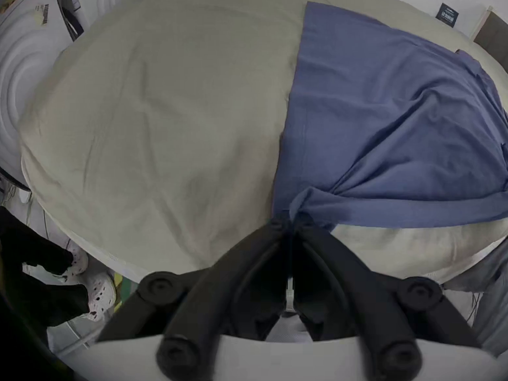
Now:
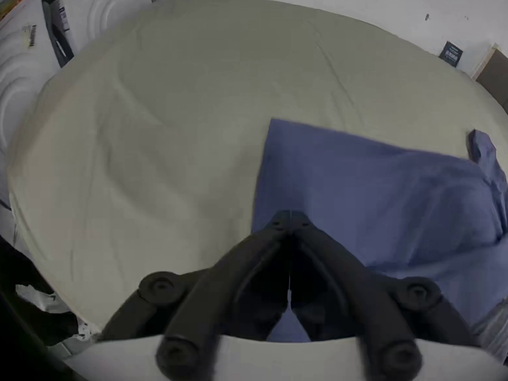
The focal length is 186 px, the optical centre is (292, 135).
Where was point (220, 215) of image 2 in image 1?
[248, 78]
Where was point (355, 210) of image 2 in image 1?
[362, 82]
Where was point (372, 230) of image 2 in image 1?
[380, 100]
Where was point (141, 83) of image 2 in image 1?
[168, 20]
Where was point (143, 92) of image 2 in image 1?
[171, 24]
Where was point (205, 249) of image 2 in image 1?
[234, 102]
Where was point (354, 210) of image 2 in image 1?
[361, 82]
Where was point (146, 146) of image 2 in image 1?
[179, 50]
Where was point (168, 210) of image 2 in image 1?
[201, 81]
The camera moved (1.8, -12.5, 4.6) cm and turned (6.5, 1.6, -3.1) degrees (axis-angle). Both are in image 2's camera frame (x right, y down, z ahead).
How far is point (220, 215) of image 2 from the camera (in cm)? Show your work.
Match in image 1: (248, 78)
Lens distortion: too large to triangulate
Depth by eye ≈ 16.6 cm
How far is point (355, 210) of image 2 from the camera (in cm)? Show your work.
Match in image 1: (362, 82)
Lens distortion: too large to triangulate
Depth by eye ≈ 19.5 cm
